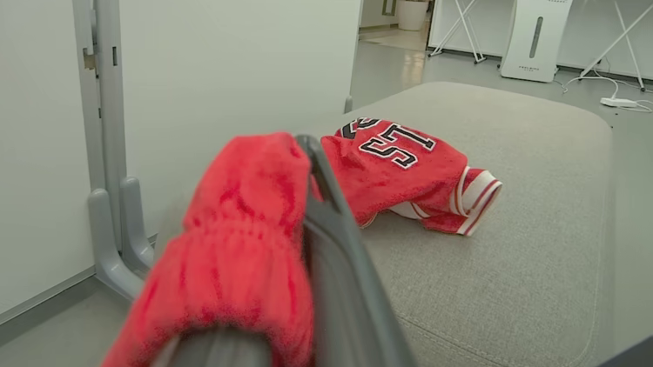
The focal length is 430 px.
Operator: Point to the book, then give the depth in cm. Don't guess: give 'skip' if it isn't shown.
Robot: skip
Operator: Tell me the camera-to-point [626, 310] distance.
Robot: about 95.5 centimetres
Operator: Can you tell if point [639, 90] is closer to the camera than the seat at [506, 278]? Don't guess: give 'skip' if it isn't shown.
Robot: no
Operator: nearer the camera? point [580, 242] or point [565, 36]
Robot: point [580, 242]
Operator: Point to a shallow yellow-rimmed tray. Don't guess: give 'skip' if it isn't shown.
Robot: skip
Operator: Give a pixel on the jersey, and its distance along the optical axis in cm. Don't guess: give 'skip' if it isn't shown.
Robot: [400, 164], 48.4 centimetres
